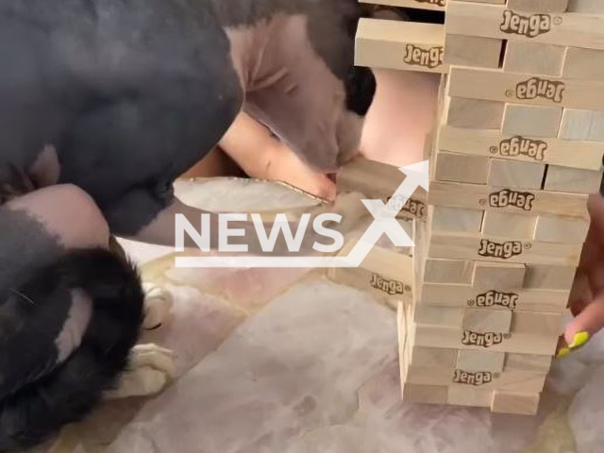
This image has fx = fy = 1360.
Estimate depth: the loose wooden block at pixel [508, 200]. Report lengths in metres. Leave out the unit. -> 0.64
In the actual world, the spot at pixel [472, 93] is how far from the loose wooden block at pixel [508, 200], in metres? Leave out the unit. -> 0.06
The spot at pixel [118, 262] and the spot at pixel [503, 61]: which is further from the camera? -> spot at pixel [118, 262]
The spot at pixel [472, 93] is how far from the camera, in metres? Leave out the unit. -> 0.60
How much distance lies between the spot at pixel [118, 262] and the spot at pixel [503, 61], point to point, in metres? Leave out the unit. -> 0.22
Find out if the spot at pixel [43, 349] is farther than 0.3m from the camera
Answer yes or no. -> yes
